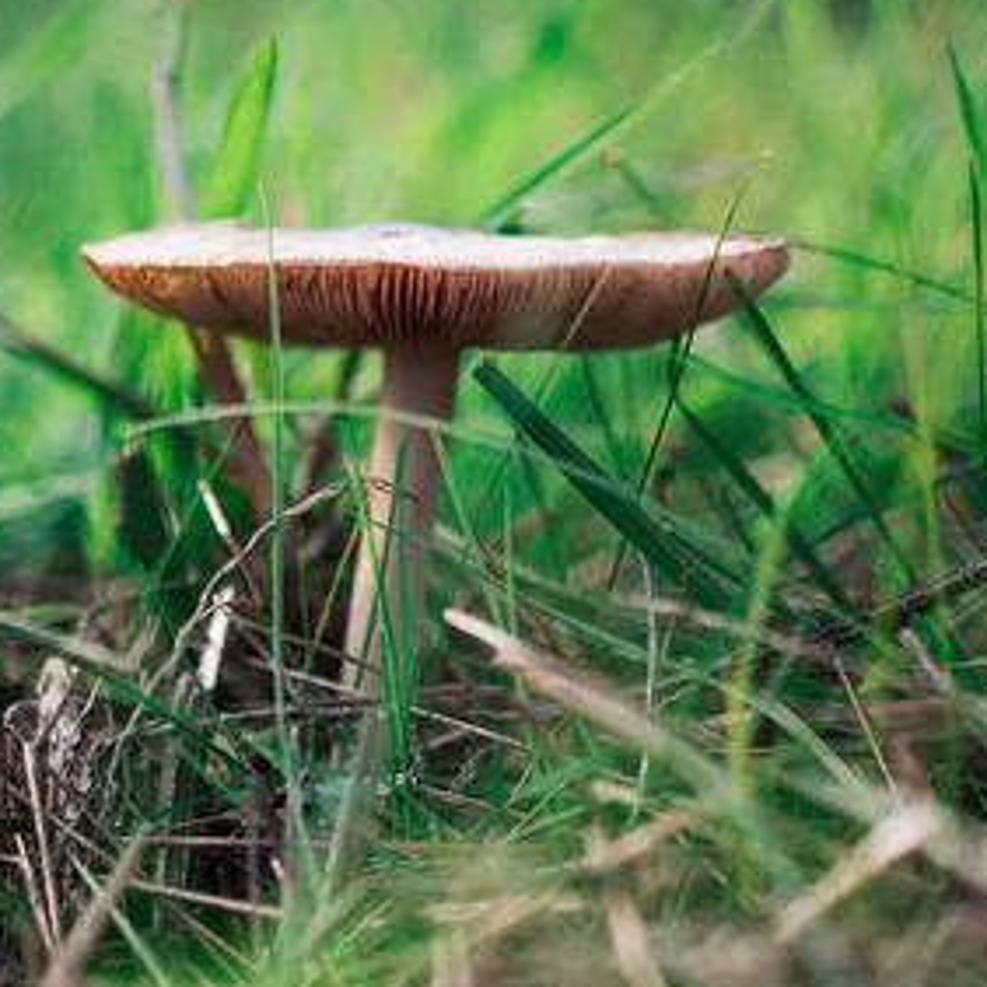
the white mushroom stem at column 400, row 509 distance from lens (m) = 0.217
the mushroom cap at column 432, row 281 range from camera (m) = 0.201
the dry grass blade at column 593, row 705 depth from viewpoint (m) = 0.168
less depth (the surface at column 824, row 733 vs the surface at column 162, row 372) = surface at column 824, row 733
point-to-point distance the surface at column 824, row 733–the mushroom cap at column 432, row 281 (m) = 0.064
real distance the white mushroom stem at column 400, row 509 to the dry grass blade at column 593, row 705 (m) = 0.053
